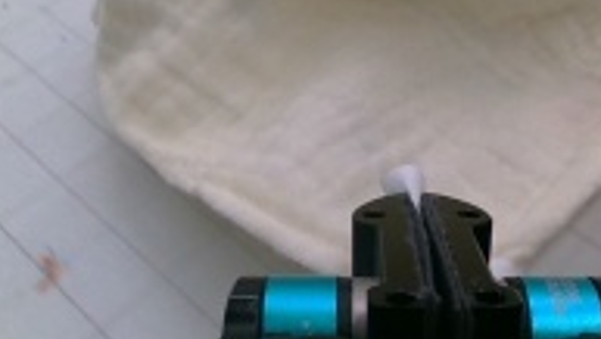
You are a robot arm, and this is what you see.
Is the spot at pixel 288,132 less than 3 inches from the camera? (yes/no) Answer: no
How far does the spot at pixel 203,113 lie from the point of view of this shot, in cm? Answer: about 19.1 centimetres
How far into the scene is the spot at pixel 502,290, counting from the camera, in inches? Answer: about 3.1 inches
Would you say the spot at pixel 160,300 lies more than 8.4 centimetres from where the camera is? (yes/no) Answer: yes
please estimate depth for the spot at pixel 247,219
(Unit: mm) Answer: about 166 millimetres
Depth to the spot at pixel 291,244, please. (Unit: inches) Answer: about 6.2 inches
